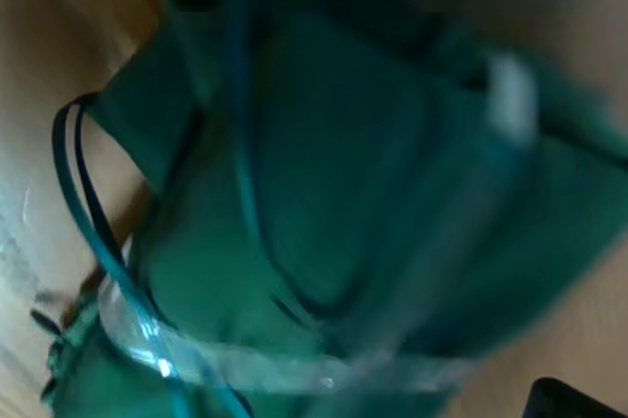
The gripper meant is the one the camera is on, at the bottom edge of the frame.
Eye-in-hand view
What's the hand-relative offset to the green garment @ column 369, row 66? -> right 0.026 meters, then up 0.049 meters, then forward 0.042 meters
